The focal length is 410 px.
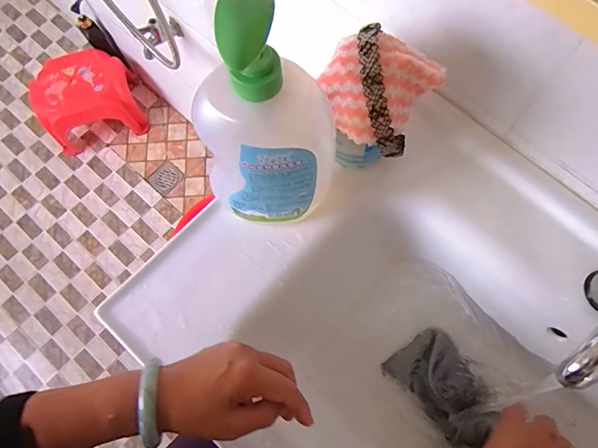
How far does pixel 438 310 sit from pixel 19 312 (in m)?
1.395

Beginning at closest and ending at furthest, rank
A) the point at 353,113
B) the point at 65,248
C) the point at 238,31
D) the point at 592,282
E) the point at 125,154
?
the point at 238,31 < the point at 353,113 < the point at 592,282 < the point at 65,248 < the point at 125,154

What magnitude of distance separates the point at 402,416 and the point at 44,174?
1.519 m

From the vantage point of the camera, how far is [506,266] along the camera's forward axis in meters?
0.507

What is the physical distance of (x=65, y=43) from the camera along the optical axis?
184.6 cm

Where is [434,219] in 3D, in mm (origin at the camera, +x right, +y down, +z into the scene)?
(178, -4, 532)

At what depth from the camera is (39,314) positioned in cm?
134.5

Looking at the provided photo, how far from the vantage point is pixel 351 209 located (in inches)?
20.54

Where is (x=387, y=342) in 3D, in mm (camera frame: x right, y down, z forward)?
(122, 164, 545)

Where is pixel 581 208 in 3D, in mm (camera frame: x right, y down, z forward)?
(325, -17, 466)

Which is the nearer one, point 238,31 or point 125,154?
point 238,31

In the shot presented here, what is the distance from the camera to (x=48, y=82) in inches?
57.62

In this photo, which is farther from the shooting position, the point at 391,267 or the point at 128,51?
the point at 128,51

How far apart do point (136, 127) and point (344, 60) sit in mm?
1382

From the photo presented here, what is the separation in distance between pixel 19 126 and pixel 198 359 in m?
1.704

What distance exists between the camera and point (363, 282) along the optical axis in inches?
21.55

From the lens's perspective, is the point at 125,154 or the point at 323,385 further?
the point at 125,154

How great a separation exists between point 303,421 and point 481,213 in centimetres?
33.9

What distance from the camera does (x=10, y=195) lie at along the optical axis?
1505mm

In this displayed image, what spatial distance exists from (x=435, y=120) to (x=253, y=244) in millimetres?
260

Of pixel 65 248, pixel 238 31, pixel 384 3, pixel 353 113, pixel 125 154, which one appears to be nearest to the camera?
pixel 238 31

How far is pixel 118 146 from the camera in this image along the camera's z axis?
1573 mm

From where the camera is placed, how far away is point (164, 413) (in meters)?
0.303
